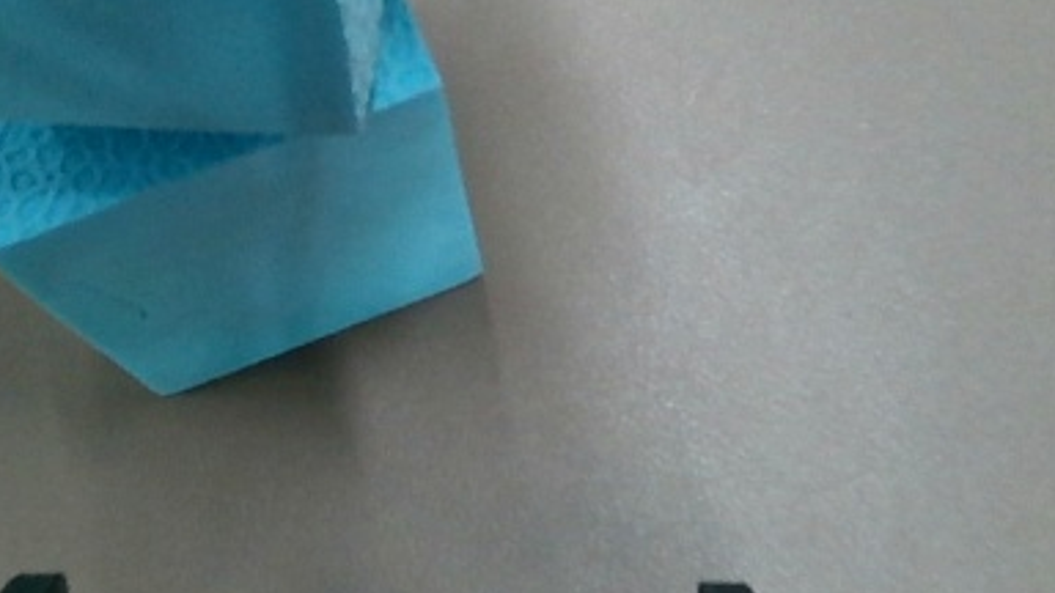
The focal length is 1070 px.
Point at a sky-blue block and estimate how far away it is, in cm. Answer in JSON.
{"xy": [201, 253], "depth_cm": 14.8}
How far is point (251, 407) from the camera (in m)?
0.182
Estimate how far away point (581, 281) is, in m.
0.187
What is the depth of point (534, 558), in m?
0.168
